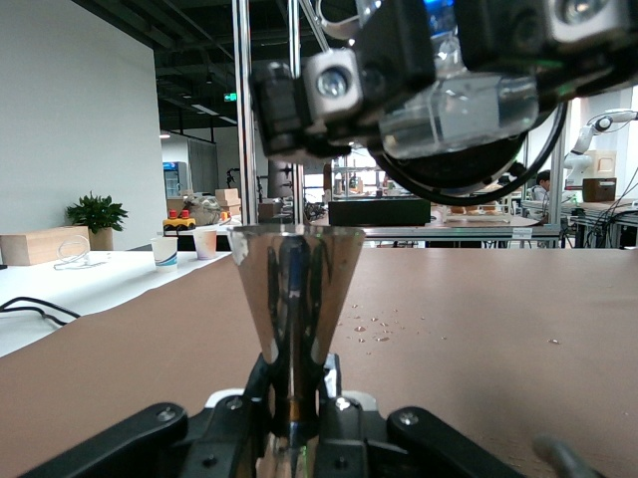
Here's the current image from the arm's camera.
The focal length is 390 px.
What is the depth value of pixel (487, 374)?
402 mm
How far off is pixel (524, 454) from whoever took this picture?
283 mm
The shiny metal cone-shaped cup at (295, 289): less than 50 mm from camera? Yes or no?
no
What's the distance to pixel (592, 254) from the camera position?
1030 mm
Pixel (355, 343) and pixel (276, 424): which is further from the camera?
pixel (355, 343)
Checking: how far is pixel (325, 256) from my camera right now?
105 mm
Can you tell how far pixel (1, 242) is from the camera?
1136 mm
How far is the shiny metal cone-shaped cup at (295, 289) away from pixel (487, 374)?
368 mm
